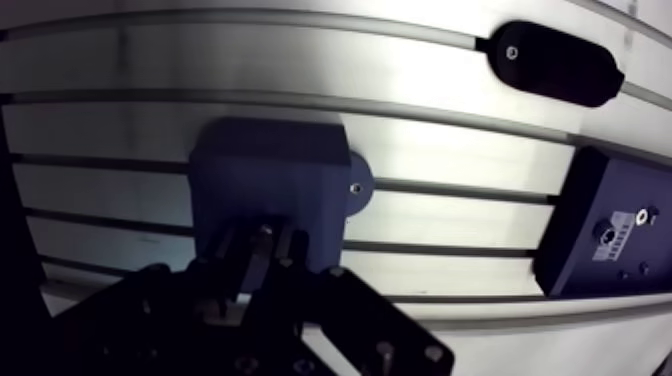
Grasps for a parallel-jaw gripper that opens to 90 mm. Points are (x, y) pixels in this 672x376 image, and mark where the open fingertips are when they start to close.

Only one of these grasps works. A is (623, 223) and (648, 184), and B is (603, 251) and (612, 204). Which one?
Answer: B

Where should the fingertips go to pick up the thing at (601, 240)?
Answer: [[587, 250], [616, 211]]

